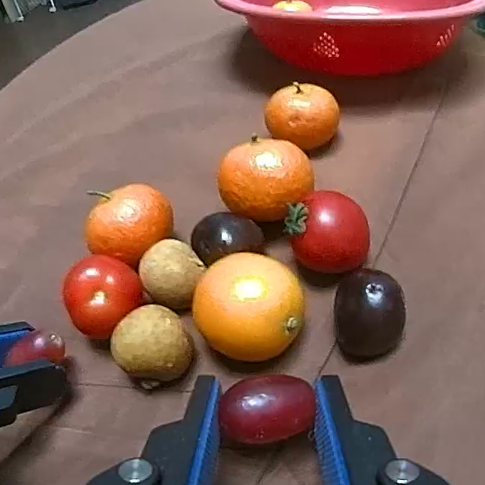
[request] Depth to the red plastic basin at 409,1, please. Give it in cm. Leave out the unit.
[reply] 29.4
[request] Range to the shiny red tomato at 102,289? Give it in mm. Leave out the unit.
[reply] 150
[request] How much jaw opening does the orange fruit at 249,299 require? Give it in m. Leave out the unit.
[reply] 0.036
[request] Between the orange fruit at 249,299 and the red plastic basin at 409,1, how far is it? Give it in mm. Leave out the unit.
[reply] 307
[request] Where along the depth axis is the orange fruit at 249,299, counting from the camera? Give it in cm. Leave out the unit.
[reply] 13.5
